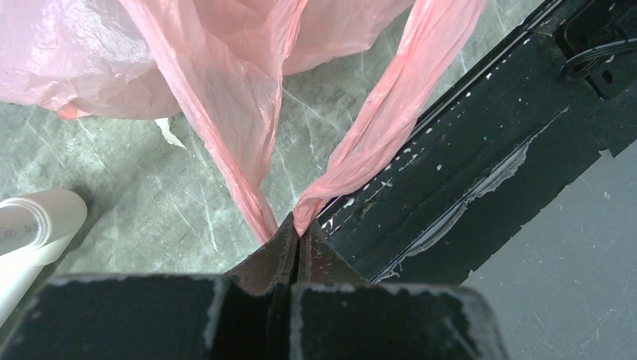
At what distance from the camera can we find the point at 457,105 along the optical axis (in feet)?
0.81

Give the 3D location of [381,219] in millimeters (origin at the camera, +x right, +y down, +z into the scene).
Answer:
(50, 29, 254)

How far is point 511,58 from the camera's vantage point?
244 millimetres

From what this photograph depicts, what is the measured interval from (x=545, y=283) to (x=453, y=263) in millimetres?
88

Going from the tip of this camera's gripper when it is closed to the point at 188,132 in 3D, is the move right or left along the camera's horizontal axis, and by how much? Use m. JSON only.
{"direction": "left", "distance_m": 0.087}

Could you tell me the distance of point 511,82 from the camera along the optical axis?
0.809ft

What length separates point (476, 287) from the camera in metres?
0.27

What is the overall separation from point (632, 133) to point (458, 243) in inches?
6.50

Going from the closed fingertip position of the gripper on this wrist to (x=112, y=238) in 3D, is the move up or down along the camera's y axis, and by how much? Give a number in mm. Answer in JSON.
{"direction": "down", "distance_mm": 25}

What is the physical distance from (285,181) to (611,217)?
0.897 feet

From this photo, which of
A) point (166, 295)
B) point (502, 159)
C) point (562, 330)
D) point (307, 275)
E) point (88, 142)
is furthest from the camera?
point (562, 330)

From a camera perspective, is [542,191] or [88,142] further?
[542,191]

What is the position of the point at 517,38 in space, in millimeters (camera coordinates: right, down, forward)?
(152, -109, 243)

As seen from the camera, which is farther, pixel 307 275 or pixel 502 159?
pixel 502 159

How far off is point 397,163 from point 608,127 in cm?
17.3

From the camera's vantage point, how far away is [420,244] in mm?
258

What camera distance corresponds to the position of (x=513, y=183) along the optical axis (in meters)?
0.26

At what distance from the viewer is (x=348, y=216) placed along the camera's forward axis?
25.3 cm

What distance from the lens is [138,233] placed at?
24.2 centimetres

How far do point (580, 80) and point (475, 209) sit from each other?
127 millimetres

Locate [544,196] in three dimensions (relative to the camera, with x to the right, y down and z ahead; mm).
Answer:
(183, 12, 260)

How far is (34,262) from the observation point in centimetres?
21.0

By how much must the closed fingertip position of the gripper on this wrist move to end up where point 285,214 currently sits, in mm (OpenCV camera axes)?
(-18, 7, 99)

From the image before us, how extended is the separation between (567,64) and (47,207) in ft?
1.22

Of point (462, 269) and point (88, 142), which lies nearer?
point (88, 142)

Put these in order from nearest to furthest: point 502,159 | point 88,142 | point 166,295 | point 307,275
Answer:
1. point 166,295
2. point 307,275
3. point 88,142
4. point 502,159

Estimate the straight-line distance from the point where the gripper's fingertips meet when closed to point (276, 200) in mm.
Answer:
101
